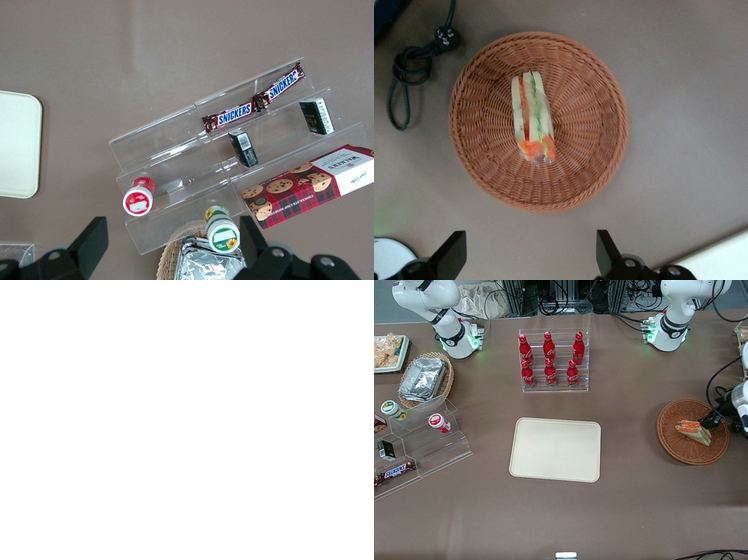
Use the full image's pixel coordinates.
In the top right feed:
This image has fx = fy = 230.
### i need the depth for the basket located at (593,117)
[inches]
15.3 in.

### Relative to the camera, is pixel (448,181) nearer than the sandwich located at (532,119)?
no

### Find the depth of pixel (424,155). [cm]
It's about 45.5 cm away.

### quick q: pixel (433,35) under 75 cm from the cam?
yes

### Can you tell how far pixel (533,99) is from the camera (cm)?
32.3 cm.

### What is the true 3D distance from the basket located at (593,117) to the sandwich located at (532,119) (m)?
Straight line: 0.130 m.

